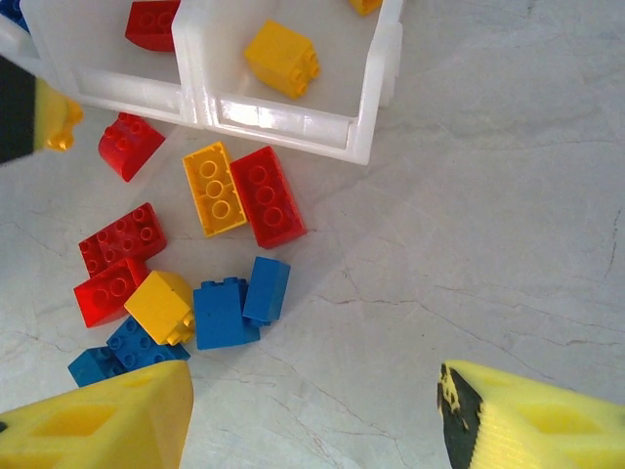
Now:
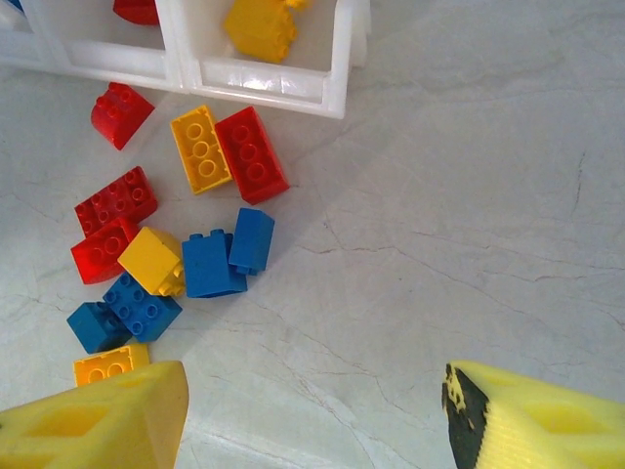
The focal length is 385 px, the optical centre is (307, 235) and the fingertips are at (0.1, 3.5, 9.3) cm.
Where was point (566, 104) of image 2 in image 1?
[601, 157]
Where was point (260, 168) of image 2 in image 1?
[278, 213]
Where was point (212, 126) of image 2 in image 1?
[227, 165]
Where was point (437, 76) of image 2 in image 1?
[464, 121]
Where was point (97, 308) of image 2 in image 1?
[100, 355]
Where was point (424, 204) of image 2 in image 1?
[449, 257]
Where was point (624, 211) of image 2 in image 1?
out of view
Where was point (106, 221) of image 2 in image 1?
[113, 261]
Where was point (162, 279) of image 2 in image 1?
[171, 329]
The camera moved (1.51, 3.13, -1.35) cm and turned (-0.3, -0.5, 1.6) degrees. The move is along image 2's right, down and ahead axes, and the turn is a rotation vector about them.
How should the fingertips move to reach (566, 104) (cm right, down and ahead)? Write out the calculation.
Match in image 1: (601, 157)
Lens distortion: small
Without the rotation = (601, 157) rotated by (0.3, 0.5, -1.6) degrees = (604, 146)
Disparity in y = 146 - 104 = 42 px
Pixels from centre = 146 - 235 = -89 px
Depth = (focal length * move down - pixels from centre * move ahead) / disparity = (385 * 3.13 - (-89) * (-1.35)) / 42 = (1205.05 - 120.15) / 42 = 1084.9 / 42 = 25.8 cm
Right of the camera ≈ 17.6 cm
Down from the camera ≈ -8.9 cm
Offset = (right, down, depth) - fingertips = (17.6, -8.9, 25.8) - (0.1, 3.5, 9.3) = (17.5, -12.4, 16.5) cm
Is that point where the fingertips would close? no
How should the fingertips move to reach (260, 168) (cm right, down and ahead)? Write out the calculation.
Match in image 1: (278, 213)
Lens distortion: small
Without the rotation = (278, 213) rotated by (0.3, 0.5, -1.6) degrees = (281, 212)
Disparity in y = 212 - 168 = 44 px
Pixels from centre = 212 - 235 = -23 px
Depth = (focal length * move down - pixels from centre * move ahead) / disparity = (385 * 3.13 - (-23) * (-1.35)) / 44 = (1205.05 - 31.05) / 44 = 1174 / 44 = 26.7 cm
Right of the camera = (x - centre x) * depth / focal length = (260 - 307) * 26.7 / 385 = -3.3 cm
Down from the camera = (y - centre y) * depth / focal length = (168 - 235) * 26.7 / 385 = -4.6 cm
Offset = (right, down, depth) - fingertips = (-3.3, -4.6, 26.7) - (0.1, 3.5, 9.3) = (-3.4, -8.1, 17.4) cm
Is that point where the fingertips would close? no
